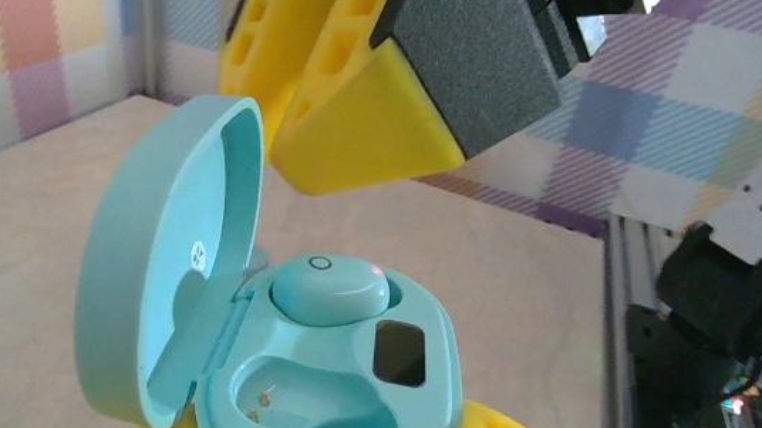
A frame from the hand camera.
Measured end to end, the earbud is approximately 2 centimetres.
Along the camera's viewing axis, the lid is 9 centimetres out.
